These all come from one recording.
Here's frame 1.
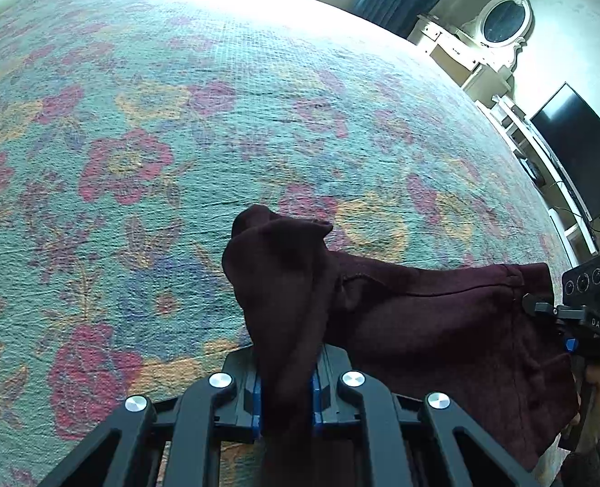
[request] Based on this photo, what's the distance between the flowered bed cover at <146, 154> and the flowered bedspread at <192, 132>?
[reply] 4.4 centimeters
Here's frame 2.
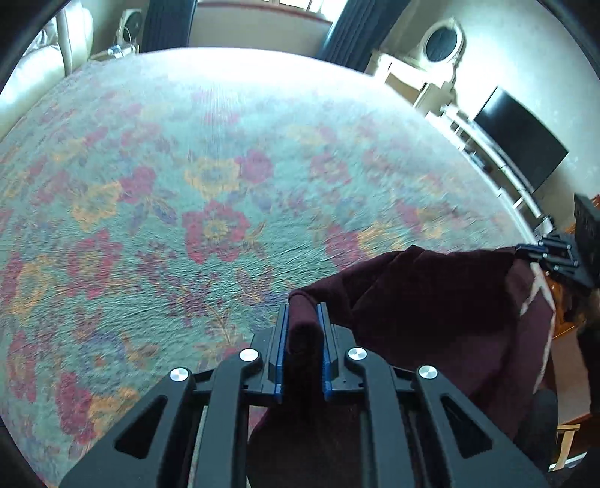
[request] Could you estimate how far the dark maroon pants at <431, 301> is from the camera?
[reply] 17.5 centimeters
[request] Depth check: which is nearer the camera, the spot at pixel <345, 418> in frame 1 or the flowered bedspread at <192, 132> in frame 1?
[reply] The spot at pixel <345, 418> in frame 1
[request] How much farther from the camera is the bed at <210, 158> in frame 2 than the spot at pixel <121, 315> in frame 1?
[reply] 13.2 centimeters
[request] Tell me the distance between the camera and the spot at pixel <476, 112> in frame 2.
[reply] 120.3 centimeters
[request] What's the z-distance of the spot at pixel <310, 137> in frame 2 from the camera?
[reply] 34.2 centimeters
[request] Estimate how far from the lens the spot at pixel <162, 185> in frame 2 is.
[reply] 21.0 centimeters
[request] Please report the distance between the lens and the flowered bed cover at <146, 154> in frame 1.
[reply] 17.6 centimeters
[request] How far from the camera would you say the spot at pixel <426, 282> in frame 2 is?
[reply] 17.6 centimeters
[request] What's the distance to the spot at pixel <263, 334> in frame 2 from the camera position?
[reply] 9.4 centimeters
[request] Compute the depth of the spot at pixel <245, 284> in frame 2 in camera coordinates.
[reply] 18.2 centimeters
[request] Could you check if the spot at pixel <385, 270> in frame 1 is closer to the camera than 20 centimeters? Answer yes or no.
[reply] Yes
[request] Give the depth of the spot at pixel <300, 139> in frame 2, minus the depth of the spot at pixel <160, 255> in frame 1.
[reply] 18.5 centimeters
